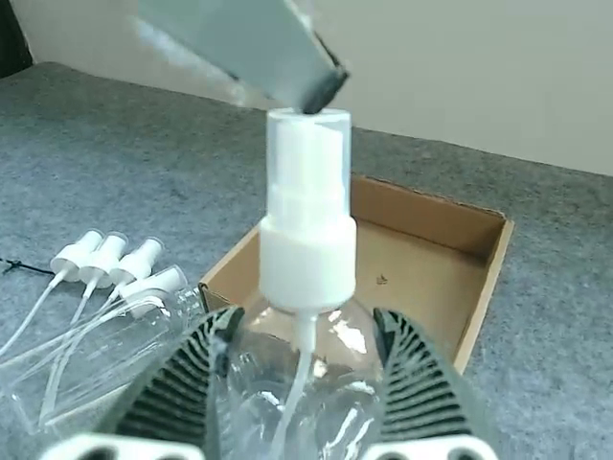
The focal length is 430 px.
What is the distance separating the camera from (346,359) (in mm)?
105

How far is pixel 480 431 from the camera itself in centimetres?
7.7

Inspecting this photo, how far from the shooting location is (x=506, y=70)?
1.306ft

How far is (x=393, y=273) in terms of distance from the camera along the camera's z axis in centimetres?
31.3

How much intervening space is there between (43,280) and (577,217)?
0.422 metres

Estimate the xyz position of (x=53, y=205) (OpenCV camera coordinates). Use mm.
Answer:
(-235, -22, 385)

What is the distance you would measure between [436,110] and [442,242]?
177mm

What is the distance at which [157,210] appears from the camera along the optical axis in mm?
377

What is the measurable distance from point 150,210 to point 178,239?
0.168ft

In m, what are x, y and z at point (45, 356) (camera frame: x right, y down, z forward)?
(-0.165, 0.076, 0.263)

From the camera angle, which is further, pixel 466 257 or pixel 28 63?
pixel 28 63

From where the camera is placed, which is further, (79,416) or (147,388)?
(79,416)

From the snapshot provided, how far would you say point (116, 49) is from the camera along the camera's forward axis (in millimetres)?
582

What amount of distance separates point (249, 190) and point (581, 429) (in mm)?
302

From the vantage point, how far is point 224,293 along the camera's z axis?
0.271 metres

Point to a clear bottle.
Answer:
[330, 358]

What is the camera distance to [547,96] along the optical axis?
396 millimetres

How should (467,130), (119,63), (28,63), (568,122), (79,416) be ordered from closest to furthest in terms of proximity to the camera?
(79,416) → (568,122) → (467,130) → (119,63) → (28,63)
